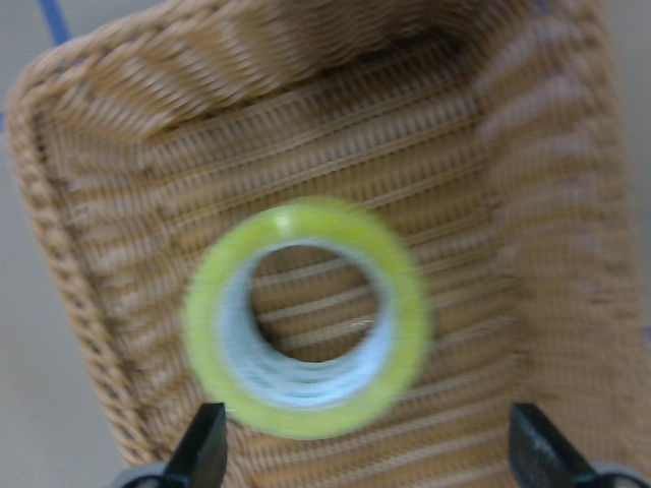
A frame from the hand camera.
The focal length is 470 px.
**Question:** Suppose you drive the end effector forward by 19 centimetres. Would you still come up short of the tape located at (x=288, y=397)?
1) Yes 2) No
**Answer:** 2) No

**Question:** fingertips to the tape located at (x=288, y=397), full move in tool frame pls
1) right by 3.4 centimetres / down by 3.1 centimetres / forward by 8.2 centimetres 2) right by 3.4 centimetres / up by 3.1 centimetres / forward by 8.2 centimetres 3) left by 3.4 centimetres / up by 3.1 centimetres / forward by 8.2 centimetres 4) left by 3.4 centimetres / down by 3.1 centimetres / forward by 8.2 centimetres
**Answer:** 4) left by 3.4 centimetres / down by 3.1 centimetres / forward by 8.2 centimetres

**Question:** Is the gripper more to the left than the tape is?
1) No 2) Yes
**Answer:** 1) No

